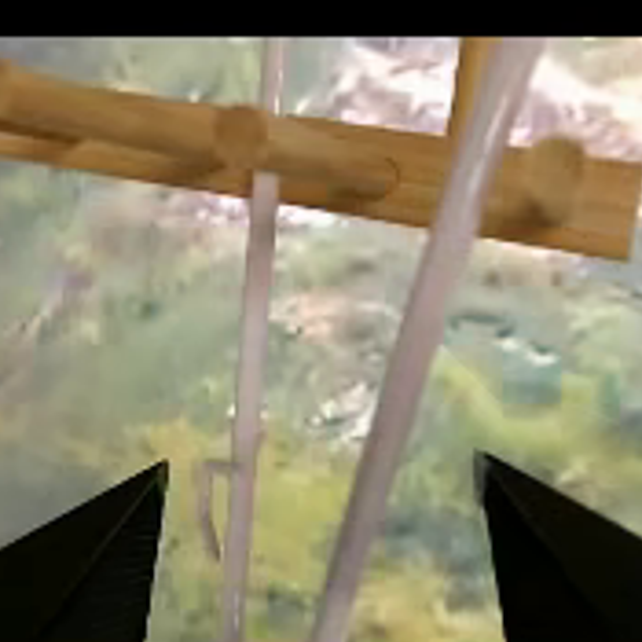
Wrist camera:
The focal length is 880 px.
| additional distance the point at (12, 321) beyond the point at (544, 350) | 1.4 inches |
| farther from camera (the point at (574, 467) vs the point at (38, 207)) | the point at (38, 207) |
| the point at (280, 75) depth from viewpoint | 8.3 inches |
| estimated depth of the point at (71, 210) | 8.9 inches |
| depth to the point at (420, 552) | 8.2 inches |
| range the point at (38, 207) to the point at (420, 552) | 5.1 inches |
